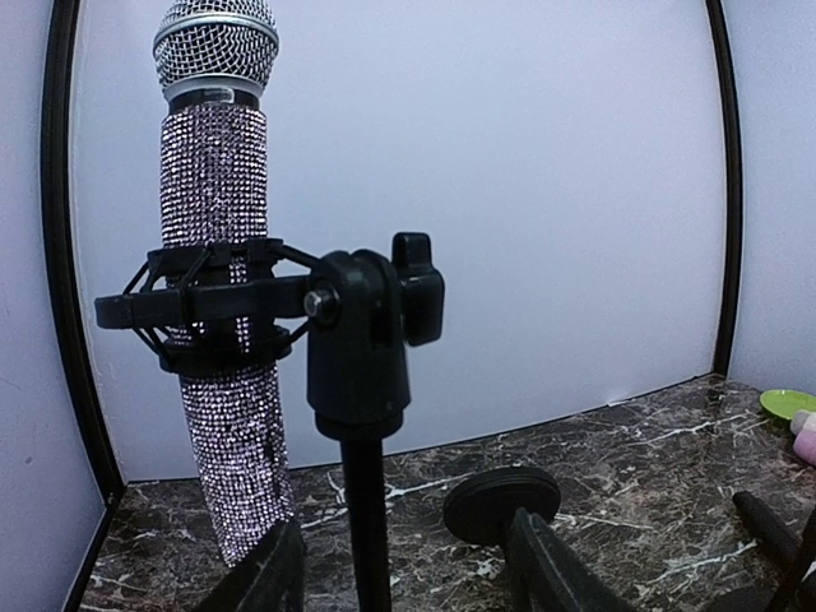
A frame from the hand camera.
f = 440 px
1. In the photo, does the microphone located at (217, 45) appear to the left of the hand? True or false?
True
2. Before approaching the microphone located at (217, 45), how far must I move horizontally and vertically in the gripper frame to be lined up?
Move 6.7 centimetres to the left and 12.1 centimetres up.
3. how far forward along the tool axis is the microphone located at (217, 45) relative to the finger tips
9.1 centimetres or so.
